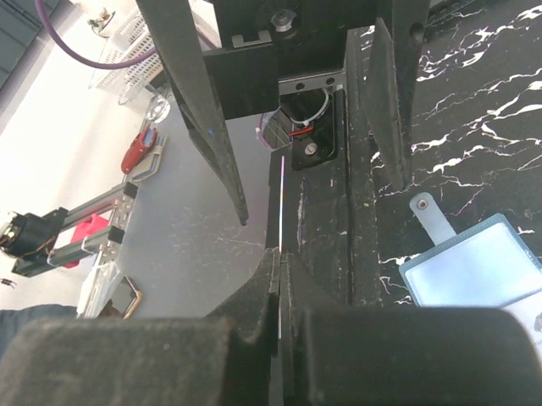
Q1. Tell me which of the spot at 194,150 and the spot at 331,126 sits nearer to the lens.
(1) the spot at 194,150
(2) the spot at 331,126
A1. 2

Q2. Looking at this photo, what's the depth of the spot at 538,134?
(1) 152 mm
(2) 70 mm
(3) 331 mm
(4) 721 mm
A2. 3

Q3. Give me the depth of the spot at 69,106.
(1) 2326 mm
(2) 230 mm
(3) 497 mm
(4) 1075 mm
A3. 1

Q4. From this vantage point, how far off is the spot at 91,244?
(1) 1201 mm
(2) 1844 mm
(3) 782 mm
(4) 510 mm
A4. 3

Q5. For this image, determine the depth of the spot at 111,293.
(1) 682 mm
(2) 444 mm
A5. 1

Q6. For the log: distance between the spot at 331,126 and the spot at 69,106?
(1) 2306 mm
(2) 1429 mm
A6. 1

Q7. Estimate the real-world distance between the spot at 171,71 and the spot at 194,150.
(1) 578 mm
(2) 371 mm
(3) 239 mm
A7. 1

